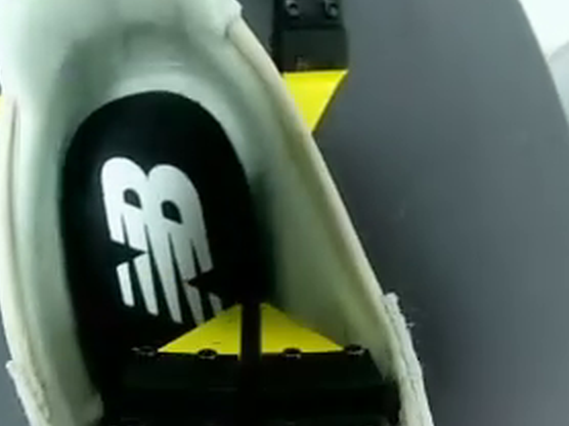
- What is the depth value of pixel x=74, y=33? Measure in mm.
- 77 millimetres.
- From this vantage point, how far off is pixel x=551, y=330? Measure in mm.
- 177 millimetres.
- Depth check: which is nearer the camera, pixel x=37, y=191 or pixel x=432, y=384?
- Pixel x=37, y=191.
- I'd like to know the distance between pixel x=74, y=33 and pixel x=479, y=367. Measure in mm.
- 193 millimetres.
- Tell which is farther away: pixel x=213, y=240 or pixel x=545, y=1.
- Pixel x=545, y=1.
